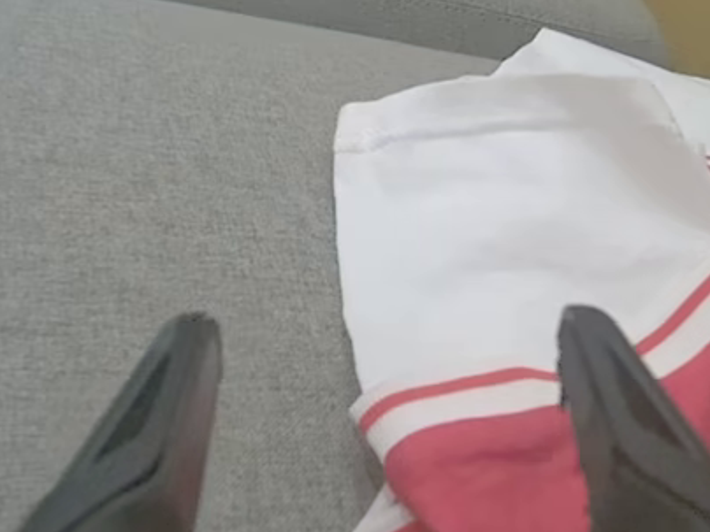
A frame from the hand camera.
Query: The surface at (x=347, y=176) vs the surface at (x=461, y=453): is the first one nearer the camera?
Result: No
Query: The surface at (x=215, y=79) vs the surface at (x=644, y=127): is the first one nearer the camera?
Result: No
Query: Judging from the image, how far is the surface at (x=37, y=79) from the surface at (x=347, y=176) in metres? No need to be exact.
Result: Roughly 0.10m
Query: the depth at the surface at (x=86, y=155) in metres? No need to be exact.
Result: Roughly 0.23m
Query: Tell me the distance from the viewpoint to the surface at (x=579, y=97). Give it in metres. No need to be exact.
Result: Roughly 0.24m
